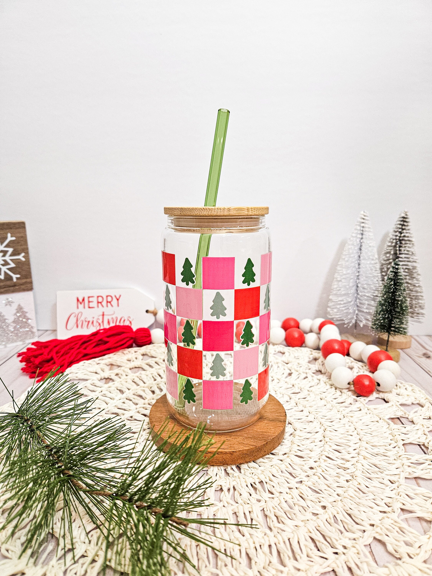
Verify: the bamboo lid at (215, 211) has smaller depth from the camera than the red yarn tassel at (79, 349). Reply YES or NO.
YES
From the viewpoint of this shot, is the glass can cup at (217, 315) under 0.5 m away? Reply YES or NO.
YES
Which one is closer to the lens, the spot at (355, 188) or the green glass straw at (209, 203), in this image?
the green glass straw at (209, 203)
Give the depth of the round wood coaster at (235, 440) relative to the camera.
0.334 m
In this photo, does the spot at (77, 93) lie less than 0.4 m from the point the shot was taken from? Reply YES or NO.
NO
